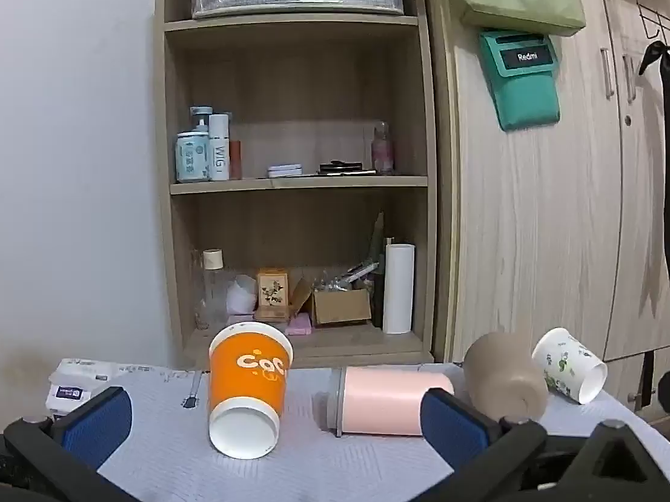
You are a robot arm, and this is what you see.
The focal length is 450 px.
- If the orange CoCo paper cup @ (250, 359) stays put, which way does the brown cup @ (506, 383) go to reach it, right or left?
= left
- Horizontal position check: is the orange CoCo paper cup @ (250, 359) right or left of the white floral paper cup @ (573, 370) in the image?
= left
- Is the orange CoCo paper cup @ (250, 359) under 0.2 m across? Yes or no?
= yes
